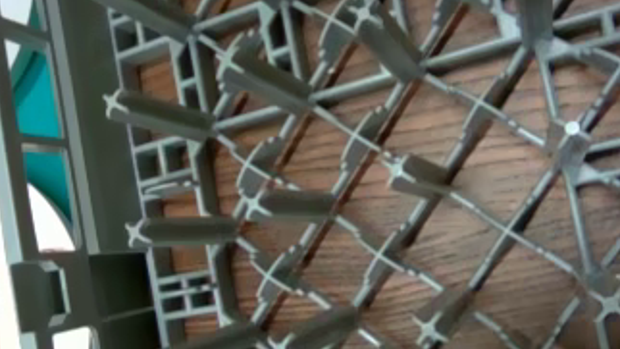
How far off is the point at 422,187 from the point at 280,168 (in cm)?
8.6

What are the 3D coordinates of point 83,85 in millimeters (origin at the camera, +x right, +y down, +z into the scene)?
(-112, -44, 308)

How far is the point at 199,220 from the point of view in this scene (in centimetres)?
27.5

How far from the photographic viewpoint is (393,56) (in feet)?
0.806

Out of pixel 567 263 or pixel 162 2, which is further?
pixel 162 2

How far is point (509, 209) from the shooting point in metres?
0.272

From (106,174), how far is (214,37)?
8.9cm

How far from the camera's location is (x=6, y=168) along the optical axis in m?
0.254

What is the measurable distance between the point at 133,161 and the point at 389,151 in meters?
0.135

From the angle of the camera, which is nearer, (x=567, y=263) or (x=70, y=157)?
(x=567, y=263)

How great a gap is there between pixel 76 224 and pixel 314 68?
0.443 feet

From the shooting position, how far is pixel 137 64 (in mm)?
343

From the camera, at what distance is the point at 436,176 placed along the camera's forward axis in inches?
10.29

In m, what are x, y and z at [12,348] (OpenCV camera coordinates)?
(-0.185, 0.107, 0.368)

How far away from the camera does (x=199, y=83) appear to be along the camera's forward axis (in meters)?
0.319

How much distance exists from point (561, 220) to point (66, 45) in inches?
9.38

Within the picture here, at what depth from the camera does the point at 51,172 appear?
0.365m

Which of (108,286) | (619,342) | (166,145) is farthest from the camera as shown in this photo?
(166,145)

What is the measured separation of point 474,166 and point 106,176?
6.92 inches

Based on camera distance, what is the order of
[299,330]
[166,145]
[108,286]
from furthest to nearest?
[166,145] > [108,286] > [299,330]

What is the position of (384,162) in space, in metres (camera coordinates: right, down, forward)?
(0.033, -0.005, 0.286)

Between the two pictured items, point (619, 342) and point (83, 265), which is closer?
point (619, 342)

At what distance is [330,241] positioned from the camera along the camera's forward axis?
300 millimetres
